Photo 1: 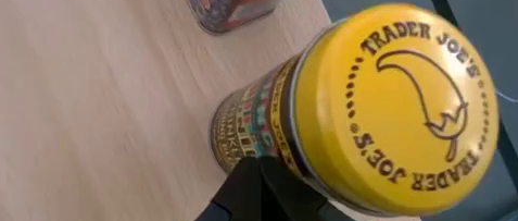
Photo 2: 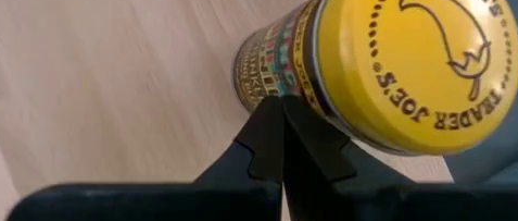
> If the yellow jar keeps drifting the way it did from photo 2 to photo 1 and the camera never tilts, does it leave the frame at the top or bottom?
bottom
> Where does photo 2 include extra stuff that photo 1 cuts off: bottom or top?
bottom
